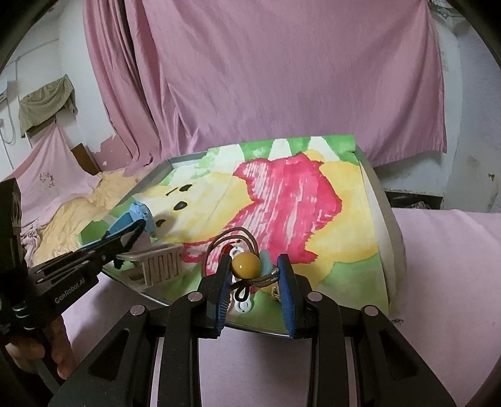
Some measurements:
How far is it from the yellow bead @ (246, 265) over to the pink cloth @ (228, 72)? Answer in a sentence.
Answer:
Taking depth into account, the yellow bead @ (246, 265) and the pink cloth @ (228, 72) are 894 millimetres apart.
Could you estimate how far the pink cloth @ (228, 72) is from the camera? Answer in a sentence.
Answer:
In camera coordinates, the pink cloth @ (228, 72) has a depth of 703 millimetres.
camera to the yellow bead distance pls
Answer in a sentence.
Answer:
From where the picture was taken, the yellow bead is about 104 millimetres away.
